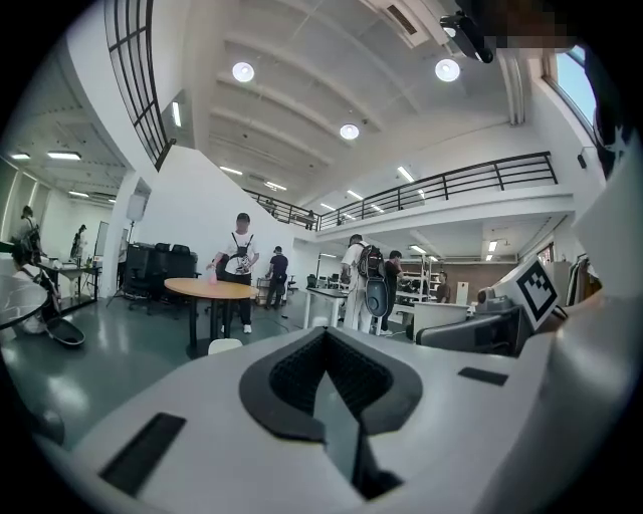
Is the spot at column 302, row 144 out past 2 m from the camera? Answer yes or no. Yes
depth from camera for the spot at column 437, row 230 That's 3.3 m.
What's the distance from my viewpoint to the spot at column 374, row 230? It's 4.2 m away.
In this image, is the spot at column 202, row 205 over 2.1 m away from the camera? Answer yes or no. Yes
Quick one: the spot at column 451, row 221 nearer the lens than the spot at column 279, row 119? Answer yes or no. Yes
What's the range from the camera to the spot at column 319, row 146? The camera is 5.5 m from the spot at column 319, row 146.
